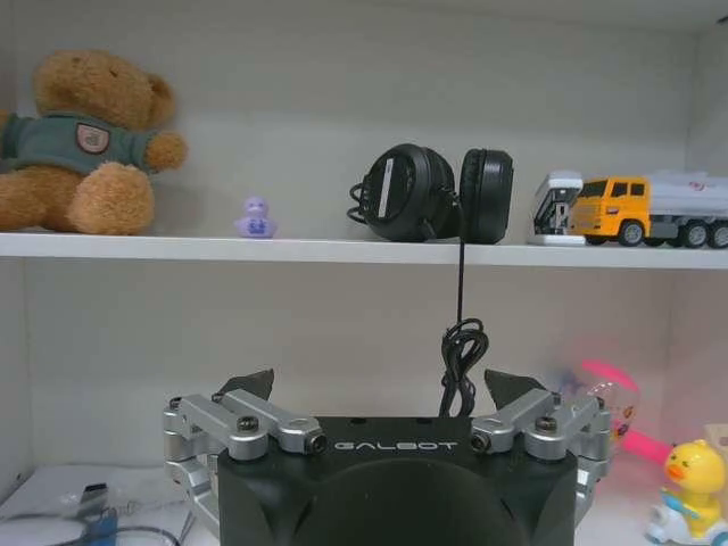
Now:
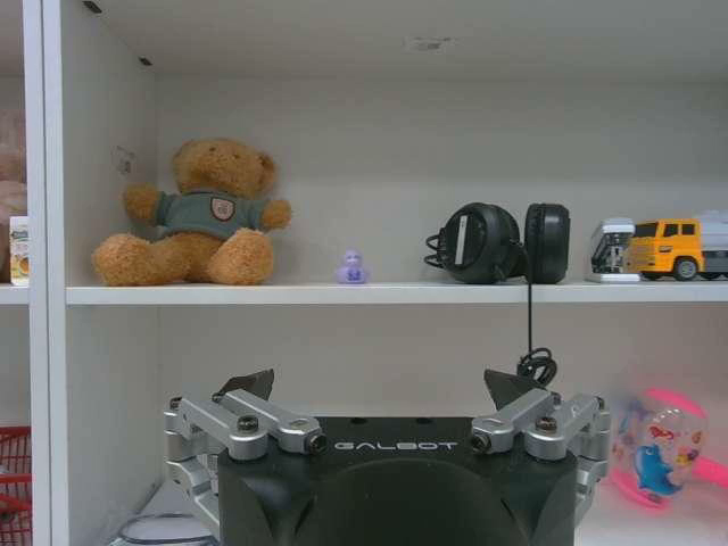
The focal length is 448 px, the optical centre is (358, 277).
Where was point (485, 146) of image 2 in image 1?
[424, 86]
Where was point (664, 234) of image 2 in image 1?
[612, 194]
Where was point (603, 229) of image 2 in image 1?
[549, 183]
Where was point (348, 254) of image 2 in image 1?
[250, 201]
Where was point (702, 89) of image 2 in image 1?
[659, 39]
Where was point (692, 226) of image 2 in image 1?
[641, 186]
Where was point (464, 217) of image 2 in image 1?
[390, 161]
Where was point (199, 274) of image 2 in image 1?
[60, 220]
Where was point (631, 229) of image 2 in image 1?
[579, 185]
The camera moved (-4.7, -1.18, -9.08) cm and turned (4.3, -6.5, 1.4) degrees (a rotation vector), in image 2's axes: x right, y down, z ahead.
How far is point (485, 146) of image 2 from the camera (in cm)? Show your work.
Match in image 1: (424, 86)
Lens distortion: small
Without the rotation = (424, 86) rotated by (-4.3, 6.5, -1.4) degrees = (470, 119)
Shift in y = 119 - 146 = -27 px
Pixels from centre = 119 - 277 = -158 px
Depth = (focal length · move down - pixels from centre · move ahead) / shift = (448 · (-1.18) - (-158) · (-9.08)) / (-27) = (-528.64 - 1434.64) / (-27) = -1963.28 / (-27) = 72.7 cm
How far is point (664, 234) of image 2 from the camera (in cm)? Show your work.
Match in image 1: (612, 194)
Lens distortion: small
Without the rotation = (612, 194) rotated by (-4.3, 6.5, -1.4) degrees = (679, 216)
Shift in y = 216 - 234 = -18 px
Pixels from centre = 216 - 277 = -61 px
Depth = (focal length · move down - pixels from centre · move ahead) / shift = (448 · (-1.18) - (-61) · (-9.08)) / (-18) = (-528.64 - 553.88) / (-18) = -1082.52 / (-18) = 60.1 cm
